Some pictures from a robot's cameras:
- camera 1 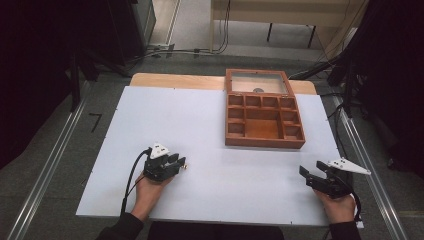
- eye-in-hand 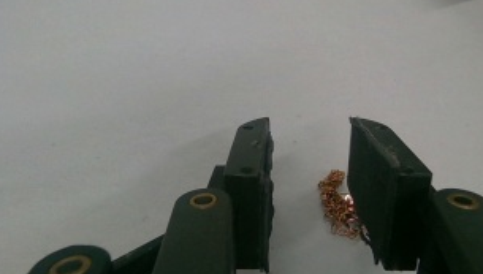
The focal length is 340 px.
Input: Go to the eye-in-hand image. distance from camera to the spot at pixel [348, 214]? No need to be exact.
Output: Approximately 11 centimetres.
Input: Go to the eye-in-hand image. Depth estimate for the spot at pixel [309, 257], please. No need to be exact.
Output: Approximately 11 centimetres.
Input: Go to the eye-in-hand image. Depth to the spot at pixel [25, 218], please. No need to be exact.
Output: Approximately 11 centimetres.
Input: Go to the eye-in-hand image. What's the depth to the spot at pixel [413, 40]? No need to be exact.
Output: Approximately 16 centimetres.
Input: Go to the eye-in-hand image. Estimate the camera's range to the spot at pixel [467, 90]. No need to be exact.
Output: Approximately 15 centimetres.
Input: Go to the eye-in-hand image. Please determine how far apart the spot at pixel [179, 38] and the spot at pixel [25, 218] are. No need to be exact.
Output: Approximately 9 centimetres.
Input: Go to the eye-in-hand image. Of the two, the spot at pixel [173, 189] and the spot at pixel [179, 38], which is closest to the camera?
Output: The spot at pixel [173, 189].
